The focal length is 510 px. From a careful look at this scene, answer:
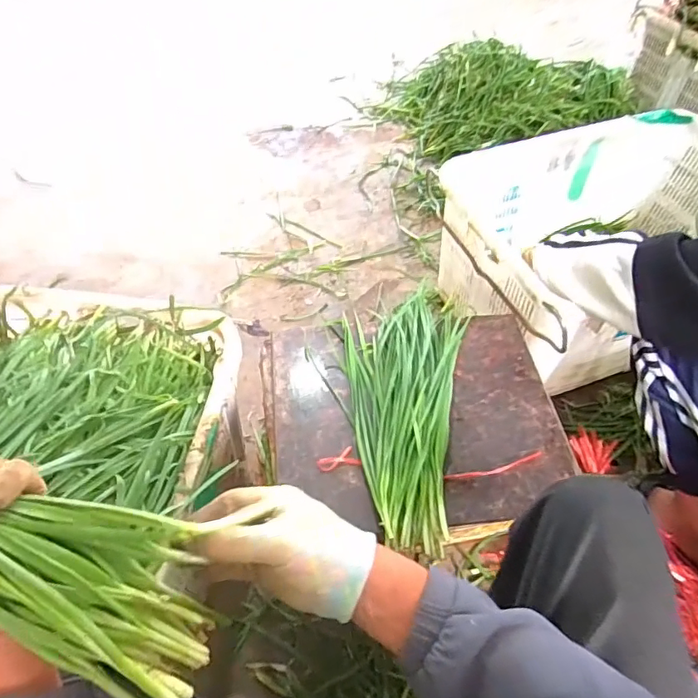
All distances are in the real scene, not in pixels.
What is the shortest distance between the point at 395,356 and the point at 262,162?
112.5 centimetres

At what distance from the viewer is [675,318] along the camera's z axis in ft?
2.27

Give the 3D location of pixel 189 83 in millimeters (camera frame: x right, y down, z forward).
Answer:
(-652, -1088, 2098)

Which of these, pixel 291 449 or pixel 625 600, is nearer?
pixel 625 600

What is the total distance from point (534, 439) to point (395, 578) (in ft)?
1.57

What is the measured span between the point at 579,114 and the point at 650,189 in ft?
1.30

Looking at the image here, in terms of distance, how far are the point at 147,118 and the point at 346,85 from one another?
0.78 meters

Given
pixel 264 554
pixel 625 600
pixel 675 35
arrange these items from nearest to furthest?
pixel 264 554 < pixel 625 600 < pixel 675 35

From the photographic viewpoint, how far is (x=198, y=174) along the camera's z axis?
1679mm

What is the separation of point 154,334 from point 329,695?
0.62 meters

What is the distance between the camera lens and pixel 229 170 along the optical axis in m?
1.68

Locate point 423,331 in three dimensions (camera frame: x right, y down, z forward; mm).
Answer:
(127, -31, 877)

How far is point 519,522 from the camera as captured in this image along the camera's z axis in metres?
0.57

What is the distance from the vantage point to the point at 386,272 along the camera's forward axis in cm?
138.1

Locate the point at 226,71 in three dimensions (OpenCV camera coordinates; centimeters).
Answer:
(-52.9, -119.9, 220.9)

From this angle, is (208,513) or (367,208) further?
(367,208)

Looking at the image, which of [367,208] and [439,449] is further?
[367,208]

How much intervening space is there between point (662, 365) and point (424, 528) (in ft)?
1.38

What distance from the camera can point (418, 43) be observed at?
84.46 inches

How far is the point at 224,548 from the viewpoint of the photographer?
0.36 metres

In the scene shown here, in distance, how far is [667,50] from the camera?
1385 mm

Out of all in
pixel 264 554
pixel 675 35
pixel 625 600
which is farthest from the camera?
pixel 675 35

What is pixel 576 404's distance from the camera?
1139 millimetres
